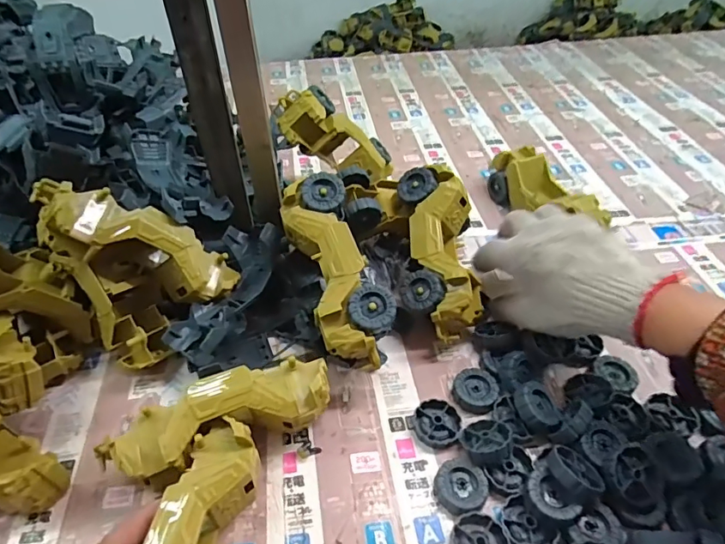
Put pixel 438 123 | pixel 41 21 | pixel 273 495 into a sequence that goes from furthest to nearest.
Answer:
pixel 438 123 → pixel 41 21 → pixel 273 495

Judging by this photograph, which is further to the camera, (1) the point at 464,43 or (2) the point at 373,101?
(1) the point at 464,43

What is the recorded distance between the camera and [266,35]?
1.956m

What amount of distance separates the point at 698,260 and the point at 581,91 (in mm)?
416

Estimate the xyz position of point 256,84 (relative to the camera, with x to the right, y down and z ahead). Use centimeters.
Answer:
(-8.6, -15.1, 38.9)

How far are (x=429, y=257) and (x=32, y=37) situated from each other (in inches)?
18.48

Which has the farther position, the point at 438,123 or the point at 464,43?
the point at 464,43

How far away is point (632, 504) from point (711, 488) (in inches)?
2.16

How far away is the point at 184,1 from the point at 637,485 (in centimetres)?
47.9

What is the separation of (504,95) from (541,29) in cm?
124.8

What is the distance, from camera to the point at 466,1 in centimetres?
181.9

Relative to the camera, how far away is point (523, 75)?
0.908 metres

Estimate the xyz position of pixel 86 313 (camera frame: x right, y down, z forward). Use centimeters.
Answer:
(-25.1, 3.8, 43.2)

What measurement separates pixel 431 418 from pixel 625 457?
0.142 m

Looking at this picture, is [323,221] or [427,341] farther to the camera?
[427,341]

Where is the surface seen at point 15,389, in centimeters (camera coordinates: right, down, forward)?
(-27.1, 9.2, 36.8)

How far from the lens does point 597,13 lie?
174.0 cm

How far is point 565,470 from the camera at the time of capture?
0.352 m

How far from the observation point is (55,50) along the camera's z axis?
0.493m

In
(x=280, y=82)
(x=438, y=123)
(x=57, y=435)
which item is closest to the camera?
(x=57, y=435)

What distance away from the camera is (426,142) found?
2.443 feet

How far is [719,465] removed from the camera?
1.255 ft

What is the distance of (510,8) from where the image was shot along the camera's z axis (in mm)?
1874
